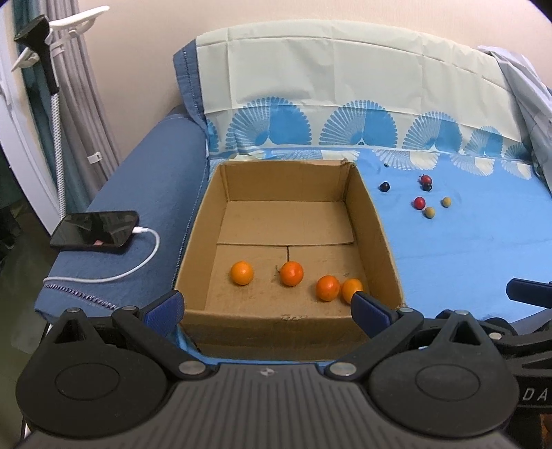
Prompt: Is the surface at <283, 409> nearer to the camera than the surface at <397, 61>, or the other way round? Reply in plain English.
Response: The surface at <283, 409>.

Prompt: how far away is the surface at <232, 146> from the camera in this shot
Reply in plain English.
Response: Roughly 75.5 centimetres.

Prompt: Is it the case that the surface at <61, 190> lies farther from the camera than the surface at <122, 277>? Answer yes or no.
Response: Yes

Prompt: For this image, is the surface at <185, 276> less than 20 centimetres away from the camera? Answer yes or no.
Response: No

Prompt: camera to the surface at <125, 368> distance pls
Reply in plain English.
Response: Estimated at 5.3 centimetres.

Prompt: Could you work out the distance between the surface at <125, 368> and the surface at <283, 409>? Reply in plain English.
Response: My estimate is 4.2 centimetres.

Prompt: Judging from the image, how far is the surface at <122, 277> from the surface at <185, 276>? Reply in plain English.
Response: Around 8.7 centimetres, point to point.

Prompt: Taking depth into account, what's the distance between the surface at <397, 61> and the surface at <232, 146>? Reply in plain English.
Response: Estimated: 60.9 centimetres.

